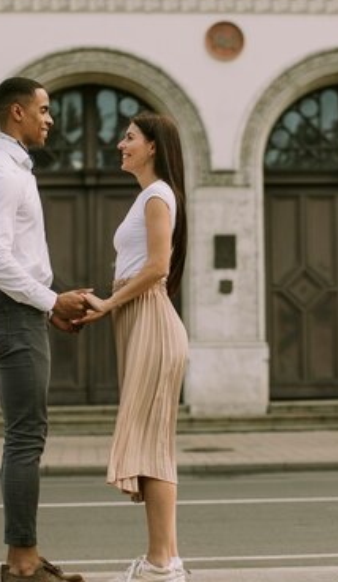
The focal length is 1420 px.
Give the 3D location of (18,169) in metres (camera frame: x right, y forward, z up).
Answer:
(-0.66, 6.23, 0.53)

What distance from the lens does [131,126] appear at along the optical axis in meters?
6.46

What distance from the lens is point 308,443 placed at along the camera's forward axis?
17705 millimetres

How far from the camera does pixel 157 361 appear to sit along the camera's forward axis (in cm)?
626

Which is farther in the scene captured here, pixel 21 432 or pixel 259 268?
pixel 259 268

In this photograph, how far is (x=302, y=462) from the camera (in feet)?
50.3

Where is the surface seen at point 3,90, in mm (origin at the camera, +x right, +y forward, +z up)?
(-738, 6353, 897)

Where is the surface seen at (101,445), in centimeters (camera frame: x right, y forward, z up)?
(-83, 1769, -192)

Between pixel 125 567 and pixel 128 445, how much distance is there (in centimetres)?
222

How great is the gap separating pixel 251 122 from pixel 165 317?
47.2ft

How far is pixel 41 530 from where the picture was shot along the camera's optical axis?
10157 mm

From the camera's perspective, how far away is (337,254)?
21049mm

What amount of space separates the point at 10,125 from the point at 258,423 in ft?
45.1

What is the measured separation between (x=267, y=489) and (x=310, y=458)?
256cm

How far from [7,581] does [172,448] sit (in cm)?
93

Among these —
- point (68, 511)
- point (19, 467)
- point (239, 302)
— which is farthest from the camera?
point (239, 302)

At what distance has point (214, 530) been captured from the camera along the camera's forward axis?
10047mm

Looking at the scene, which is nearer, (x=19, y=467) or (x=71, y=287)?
(x=19, y=467)

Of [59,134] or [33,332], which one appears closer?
[33,332]

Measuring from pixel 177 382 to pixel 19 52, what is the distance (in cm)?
1468

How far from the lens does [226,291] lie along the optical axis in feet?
66.2

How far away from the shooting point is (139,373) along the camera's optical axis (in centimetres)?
625

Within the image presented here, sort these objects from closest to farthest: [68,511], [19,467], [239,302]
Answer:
[19,467] → [68,511] → [239,302]
